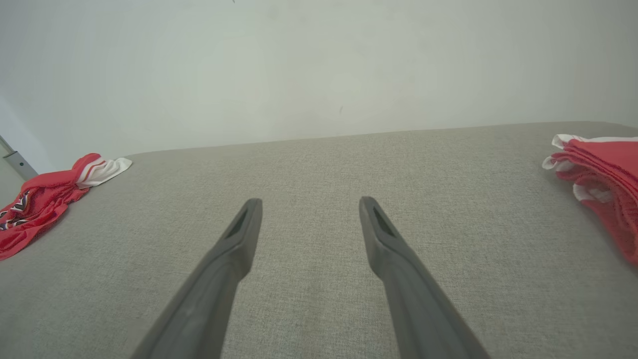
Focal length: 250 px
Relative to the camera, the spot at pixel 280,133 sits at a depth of 628 millimetres.
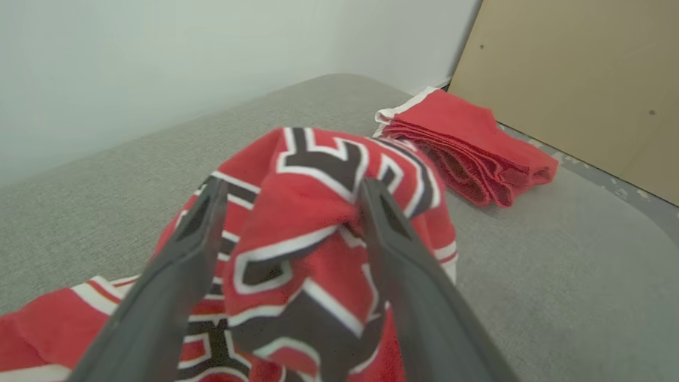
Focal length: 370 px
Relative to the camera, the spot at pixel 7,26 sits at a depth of 308 millimetres.
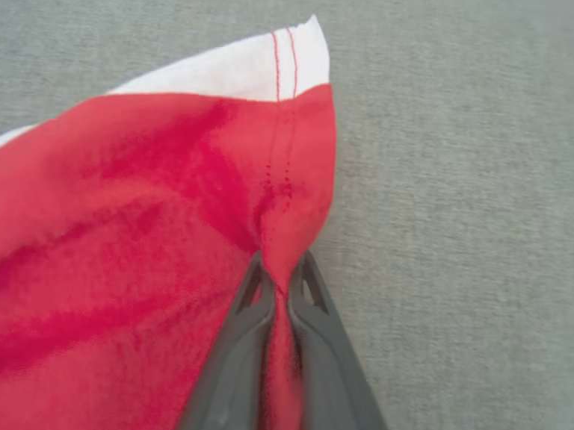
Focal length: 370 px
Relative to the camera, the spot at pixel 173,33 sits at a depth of 167 millimetres.
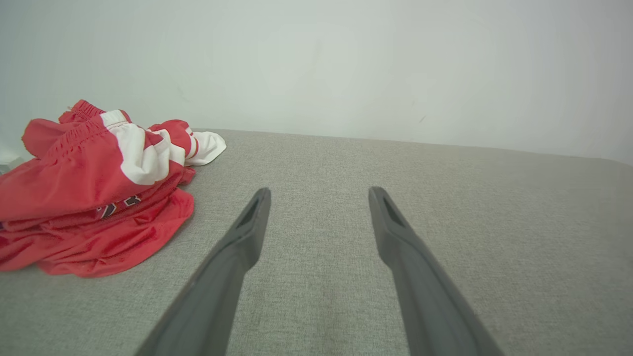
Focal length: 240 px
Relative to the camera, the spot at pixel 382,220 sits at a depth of 89 millimetres.
